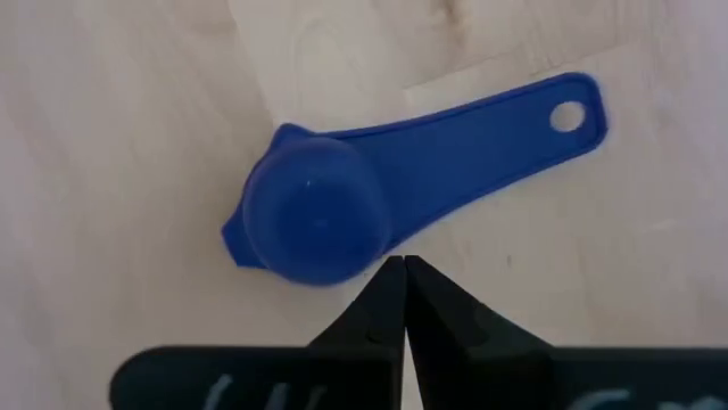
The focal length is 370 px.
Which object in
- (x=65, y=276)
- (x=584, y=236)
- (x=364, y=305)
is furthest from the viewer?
(x=584, y=236)

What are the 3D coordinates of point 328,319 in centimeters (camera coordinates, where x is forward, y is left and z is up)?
(13.4, 1.3, -4.1)

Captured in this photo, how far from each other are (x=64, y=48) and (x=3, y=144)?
3.6 cm

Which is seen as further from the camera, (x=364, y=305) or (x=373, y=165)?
(x=373, y=165)

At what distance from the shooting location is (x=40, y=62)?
0.379 ft

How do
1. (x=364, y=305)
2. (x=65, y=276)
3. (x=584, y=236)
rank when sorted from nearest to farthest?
(x=364, y=305)
(x=65, y=276)
(x=584, y=236)

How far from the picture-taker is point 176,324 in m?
0.13

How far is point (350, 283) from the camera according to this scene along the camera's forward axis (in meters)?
0.13

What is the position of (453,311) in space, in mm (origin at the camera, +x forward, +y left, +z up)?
(70, -17, -20)

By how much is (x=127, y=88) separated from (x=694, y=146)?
21.3cm

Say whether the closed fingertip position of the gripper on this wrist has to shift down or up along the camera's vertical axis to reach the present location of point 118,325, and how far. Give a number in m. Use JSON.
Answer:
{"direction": "down", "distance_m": 0.022}

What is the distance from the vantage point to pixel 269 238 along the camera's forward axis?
107mm

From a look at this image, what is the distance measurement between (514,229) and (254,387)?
12.5cm

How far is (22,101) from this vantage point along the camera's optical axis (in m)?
0.12

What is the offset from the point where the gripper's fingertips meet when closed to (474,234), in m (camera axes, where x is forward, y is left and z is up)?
(0.029, -0.031, 0.008)

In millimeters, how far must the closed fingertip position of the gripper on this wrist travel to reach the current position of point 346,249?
17

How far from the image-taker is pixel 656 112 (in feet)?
0.47

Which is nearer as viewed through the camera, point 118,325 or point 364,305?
point 364,305

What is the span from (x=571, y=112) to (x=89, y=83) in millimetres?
167

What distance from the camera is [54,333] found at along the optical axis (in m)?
0.12

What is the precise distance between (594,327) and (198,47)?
0.597 feet

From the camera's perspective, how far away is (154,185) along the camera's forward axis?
0.403ft

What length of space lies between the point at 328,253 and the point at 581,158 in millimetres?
105

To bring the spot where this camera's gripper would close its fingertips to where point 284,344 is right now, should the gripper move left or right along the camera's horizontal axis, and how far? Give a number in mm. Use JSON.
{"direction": "left", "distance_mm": 40}

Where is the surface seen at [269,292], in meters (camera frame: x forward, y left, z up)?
(0.131, 0.034, -0.030)

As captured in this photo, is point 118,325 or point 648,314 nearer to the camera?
point 118,325

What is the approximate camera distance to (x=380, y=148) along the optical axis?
0.13 m
